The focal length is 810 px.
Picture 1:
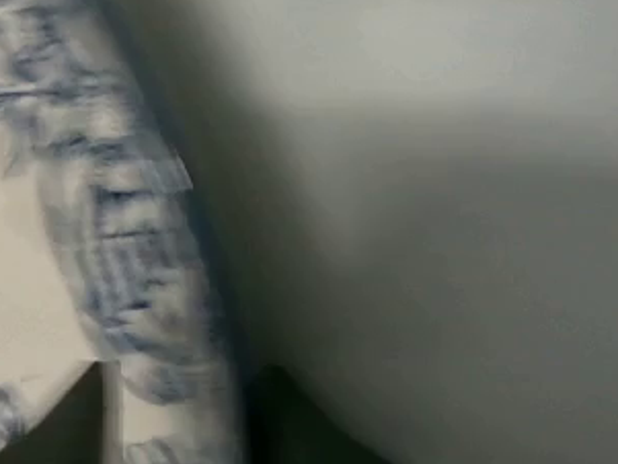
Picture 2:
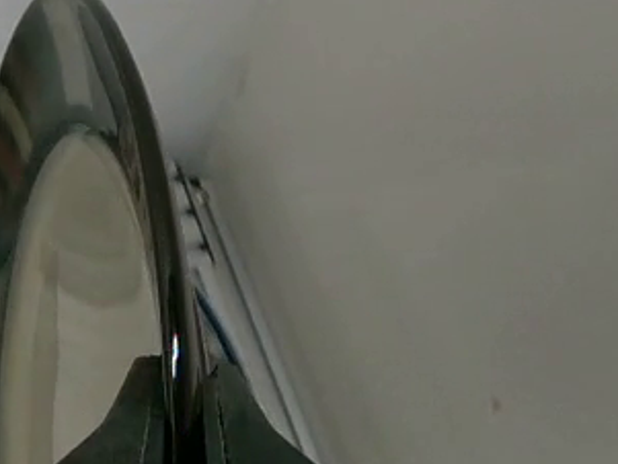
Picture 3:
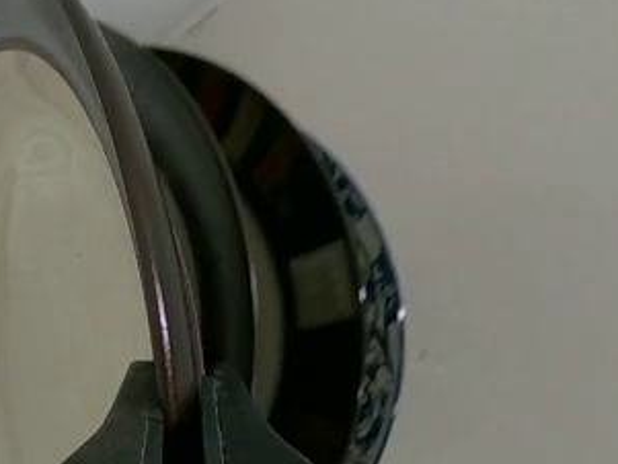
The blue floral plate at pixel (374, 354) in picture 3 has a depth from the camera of 11 inches.
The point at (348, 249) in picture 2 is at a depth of 19 inches.
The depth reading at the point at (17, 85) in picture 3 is 7 inches.
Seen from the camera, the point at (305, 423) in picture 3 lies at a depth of 10 inches.
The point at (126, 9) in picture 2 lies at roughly 18 inches from the camera.
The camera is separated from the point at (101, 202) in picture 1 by 6 inches.
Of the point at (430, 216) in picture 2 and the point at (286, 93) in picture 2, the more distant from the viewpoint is the point at (286, 93) in picture 2.
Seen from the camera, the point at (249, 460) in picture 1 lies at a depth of 5 inches.
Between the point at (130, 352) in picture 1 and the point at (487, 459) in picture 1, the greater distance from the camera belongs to the point at (130, 352) in picture 1.
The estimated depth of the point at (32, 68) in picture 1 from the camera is 6 inches.
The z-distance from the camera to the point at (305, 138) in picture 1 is 5 inches.
